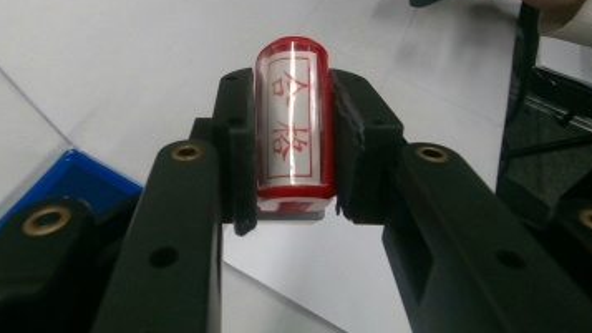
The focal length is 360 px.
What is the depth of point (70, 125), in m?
0.259
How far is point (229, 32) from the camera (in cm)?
33.2
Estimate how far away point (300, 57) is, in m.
0.105
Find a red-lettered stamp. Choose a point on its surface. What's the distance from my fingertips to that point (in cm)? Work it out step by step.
Where the fingertips would meet: pixel (281, 118), depth ≈ 10.8 cm
Red-lettered stamp: pixel (291, 123), depth ≈ 10.0 cm
Forward = object depth - fingertip depth = 10.0 - 10.8 = -0.8 cm
Right of the fingertips ≈ 0.2 cm
Down from the fingertips ≈ 0.2 cm
Straight-line distance = √(forward² + right² + down²) = √((-0.8)² + 0.2² + 0.2²) = 0.8 cm
